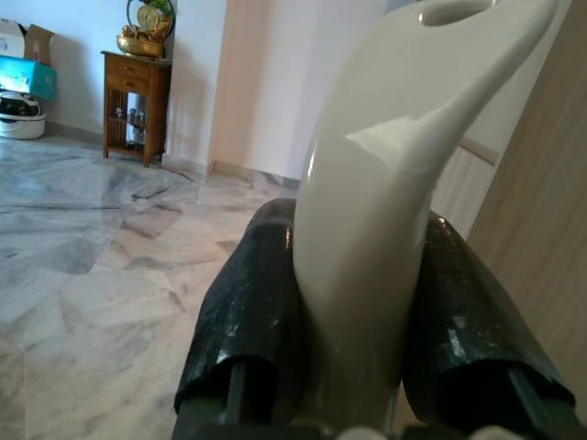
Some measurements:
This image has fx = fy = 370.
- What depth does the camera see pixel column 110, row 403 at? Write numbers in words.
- Eight hundred seventy-five millimetres.
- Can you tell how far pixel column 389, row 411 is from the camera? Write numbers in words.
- Sixty-six millimetres.
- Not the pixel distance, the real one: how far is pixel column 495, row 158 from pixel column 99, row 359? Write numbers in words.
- One thousand sixty-two millimetres.
